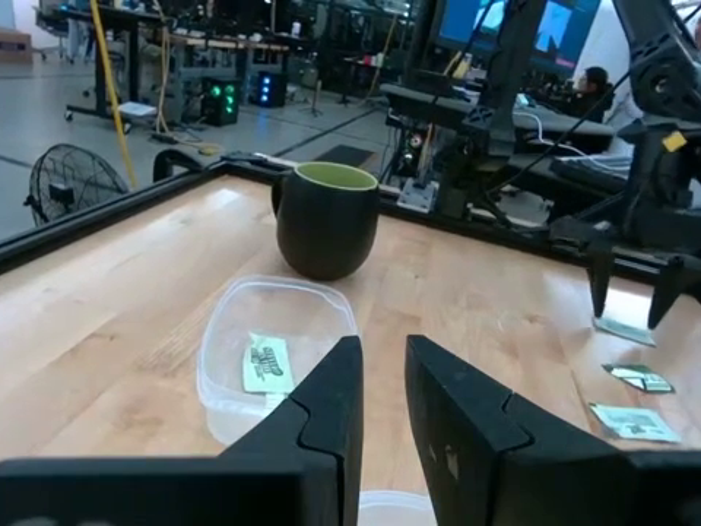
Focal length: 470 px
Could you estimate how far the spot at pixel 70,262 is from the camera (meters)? I'd estimate 0.426 m.
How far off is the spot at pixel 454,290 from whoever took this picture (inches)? Approximately 21.1 in.
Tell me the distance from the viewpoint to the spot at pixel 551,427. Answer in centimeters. Roughly 6.4 cm from the viewpoint.
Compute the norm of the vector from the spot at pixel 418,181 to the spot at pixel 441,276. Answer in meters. I get 0.307 m.
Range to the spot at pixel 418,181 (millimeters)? Close to 827 mm.
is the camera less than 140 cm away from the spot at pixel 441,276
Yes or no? yes
